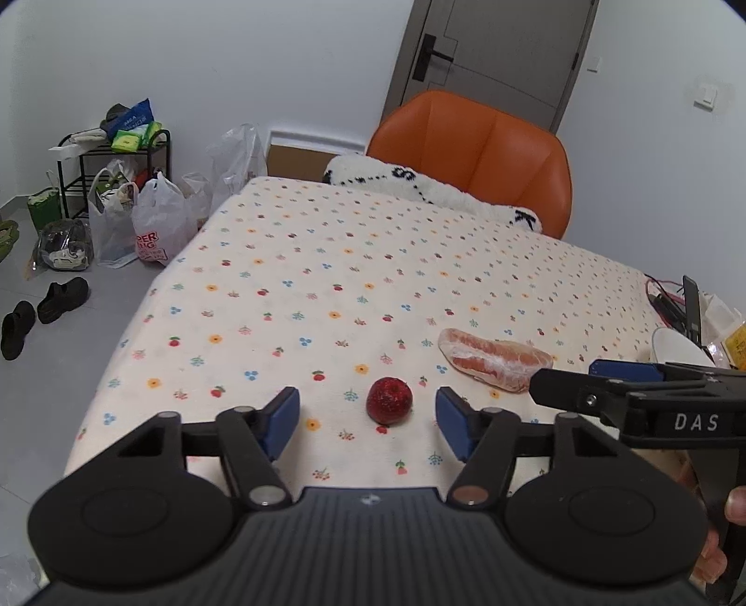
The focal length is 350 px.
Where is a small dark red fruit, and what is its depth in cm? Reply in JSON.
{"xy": [390, 400], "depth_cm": 16.9}
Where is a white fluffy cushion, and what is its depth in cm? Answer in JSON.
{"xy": [434, 191], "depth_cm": 67.6}
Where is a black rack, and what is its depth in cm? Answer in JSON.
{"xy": [168, 155], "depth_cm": 136.5}
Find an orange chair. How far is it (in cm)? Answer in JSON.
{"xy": [476, 149], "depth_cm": 72.4}
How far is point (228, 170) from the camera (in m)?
1.27
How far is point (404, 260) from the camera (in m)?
0.31
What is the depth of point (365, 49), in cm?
119.4
